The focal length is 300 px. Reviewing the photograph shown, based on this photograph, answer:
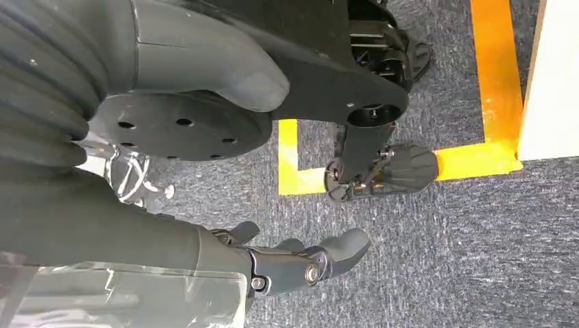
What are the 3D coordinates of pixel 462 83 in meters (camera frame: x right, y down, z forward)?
(0.339, -0.162, 0.576)

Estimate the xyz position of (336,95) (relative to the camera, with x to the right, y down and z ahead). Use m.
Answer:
(0.036, -0.055, 0.230)

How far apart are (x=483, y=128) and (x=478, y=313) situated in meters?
0.33

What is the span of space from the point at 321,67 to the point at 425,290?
0.53 metres

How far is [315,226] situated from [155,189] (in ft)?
2.24

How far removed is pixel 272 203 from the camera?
796 mm

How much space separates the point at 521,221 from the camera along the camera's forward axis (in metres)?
0.49

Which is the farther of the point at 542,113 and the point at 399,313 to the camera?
the point at 399,313

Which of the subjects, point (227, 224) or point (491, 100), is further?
point (227, 224)

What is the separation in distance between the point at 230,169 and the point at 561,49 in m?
0.80

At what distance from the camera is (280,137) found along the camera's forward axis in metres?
0.82

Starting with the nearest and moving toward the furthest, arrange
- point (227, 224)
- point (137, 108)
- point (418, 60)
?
point (137, 108) → point (418, 60) → point (227, 224)

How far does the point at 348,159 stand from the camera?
42.8 centimetres

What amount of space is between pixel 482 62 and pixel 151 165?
3.564 feet

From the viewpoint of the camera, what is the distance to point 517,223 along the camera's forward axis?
49.4 cm

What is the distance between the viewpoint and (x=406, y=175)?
23.39 inches

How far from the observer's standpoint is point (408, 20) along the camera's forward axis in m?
0.66

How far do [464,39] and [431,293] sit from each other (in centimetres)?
50.1

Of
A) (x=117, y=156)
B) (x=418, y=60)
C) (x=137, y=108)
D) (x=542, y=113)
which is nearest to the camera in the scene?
(x=137, y=108)

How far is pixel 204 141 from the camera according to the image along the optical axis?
0.610ft

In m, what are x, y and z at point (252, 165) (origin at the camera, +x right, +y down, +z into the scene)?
(-0.108, -0.001, 0.856)

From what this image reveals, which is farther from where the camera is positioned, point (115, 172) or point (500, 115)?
point (115, 172)

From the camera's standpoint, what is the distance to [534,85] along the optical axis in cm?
25.8
